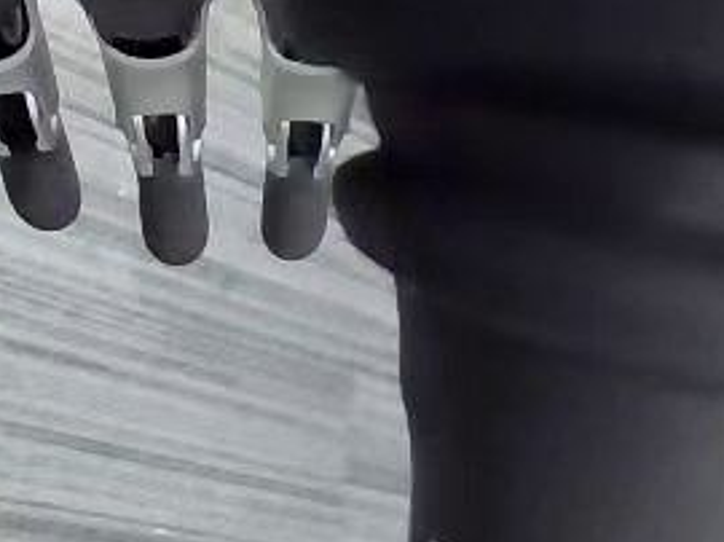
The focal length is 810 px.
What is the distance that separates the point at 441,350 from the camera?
6.1 cm

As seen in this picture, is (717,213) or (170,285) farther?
(170,285)

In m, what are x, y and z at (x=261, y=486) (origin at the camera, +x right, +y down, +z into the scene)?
(-0.103, 0.221, 0.806)

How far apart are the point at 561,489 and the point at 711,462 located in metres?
0.010

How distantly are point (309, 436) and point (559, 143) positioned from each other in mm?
833

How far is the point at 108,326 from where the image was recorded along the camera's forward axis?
0.751 meters

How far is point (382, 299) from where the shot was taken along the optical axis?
0.982 meters

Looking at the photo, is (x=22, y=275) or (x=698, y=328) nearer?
(x=698, y=328)

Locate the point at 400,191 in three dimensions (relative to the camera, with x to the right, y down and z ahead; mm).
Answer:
(3, -6, 61)

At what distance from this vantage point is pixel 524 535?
62 millimetres

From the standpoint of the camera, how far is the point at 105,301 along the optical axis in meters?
0.756

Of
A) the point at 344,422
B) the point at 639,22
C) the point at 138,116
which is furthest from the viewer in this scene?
the point at 344,422

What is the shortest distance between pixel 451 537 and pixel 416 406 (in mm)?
12

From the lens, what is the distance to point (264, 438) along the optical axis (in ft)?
2.705

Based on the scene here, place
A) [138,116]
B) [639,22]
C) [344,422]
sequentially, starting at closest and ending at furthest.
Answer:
[639,22] < [138,116] < [344,422]

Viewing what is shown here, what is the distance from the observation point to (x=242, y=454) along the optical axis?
80.2 cm

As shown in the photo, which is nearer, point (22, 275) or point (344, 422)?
point (22, 275)

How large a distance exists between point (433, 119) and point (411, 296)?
1.4 cm

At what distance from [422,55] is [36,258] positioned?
0.732 metres

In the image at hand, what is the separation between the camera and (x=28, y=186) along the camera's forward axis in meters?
0.175

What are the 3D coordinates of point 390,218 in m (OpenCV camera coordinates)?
(0.002, -0.004, 0.062)

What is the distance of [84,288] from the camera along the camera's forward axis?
746mm

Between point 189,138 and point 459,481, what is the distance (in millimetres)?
122
